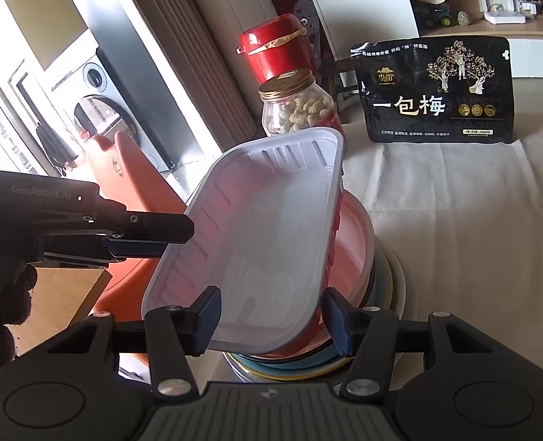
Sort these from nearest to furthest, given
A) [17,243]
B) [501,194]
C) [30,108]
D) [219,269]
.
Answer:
[17,243]
[219,269]
[501,194]
[30,108]

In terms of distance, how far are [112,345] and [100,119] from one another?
6.719 feet

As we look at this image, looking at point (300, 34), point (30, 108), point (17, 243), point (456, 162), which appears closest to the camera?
point (17, 243)

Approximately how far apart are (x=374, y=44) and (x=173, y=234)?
0.387 metres

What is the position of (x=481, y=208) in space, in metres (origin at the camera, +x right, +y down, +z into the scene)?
(0.254, -0.014, 0.328)

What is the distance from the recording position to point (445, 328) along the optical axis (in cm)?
7.7

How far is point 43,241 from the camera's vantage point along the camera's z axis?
0.175 meters

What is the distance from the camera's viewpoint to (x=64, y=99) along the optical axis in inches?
63.21

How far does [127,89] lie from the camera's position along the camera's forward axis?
1.452 meters

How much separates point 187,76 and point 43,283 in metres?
1.149

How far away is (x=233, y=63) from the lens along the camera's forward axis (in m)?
1.493

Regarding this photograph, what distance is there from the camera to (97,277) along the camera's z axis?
333 millimetres

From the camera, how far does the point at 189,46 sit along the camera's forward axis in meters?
1.261

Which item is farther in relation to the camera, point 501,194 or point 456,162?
point 456,162

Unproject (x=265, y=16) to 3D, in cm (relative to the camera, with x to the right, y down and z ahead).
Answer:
(-2.7, -98.3, 132.3)

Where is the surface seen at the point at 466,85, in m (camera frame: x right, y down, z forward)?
(0.276, -0.190, 0.363)

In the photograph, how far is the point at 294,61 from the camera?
1.125 meters

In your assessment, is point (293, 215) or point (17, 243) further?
point (293, 215)

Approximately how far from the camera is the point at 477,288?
0.876 ft

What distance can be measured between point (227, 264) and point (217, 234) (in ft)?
0.093

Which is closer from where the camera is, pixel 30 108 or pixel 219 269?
pixel 219 269

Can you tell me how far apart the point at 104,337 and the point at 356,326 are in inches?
2.84

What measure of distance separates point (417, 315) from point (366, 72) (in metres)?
0.353
